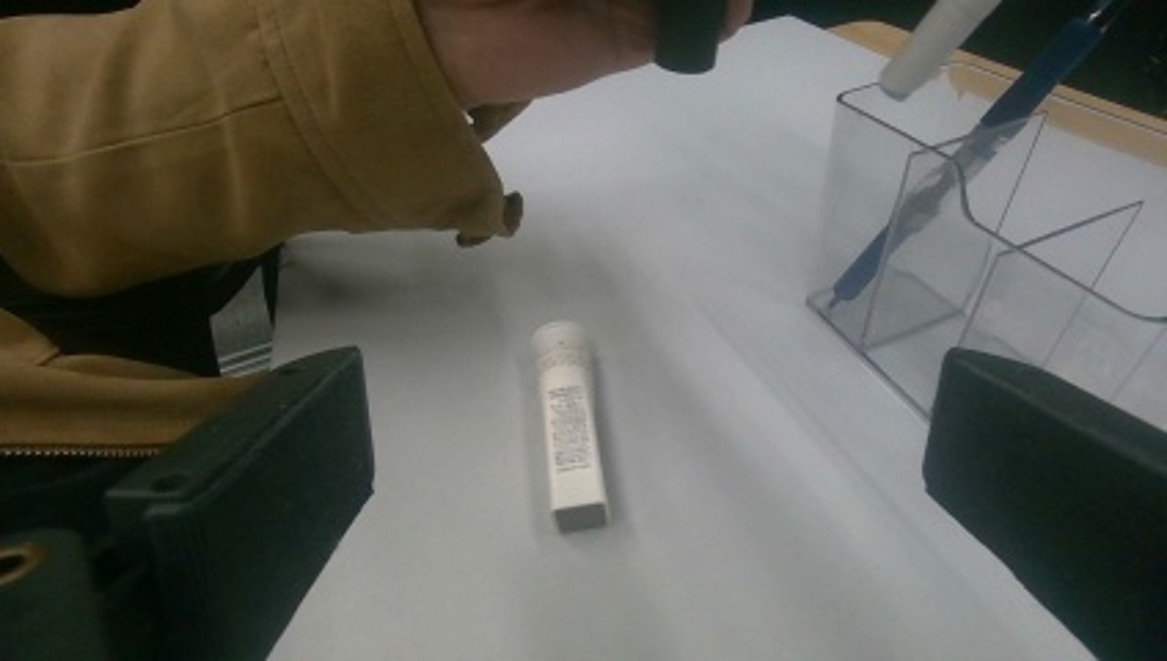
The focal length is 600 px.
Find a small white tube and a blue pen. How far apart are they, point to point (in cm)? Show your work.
Small white tube: at (560, 340), depth ≈ 25.6 cm
Blue pen: at (1080, 34), depth ≈ 19.1 cm
Difference across the image ≈ 19.7 cm
Depth difference = 25.6 − 19.1 = 6.5 cm
Distance = √(difference across the image² + depth difference²) = √(19.7² + 6.5²) = 20.7 cm
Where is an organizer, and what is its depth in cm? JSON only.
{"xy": [1022, 279], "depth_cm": 17.5}
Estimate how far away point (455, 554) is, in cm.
21.5
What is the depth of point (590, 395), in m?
0.240
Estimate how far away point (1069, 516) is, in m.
0.068
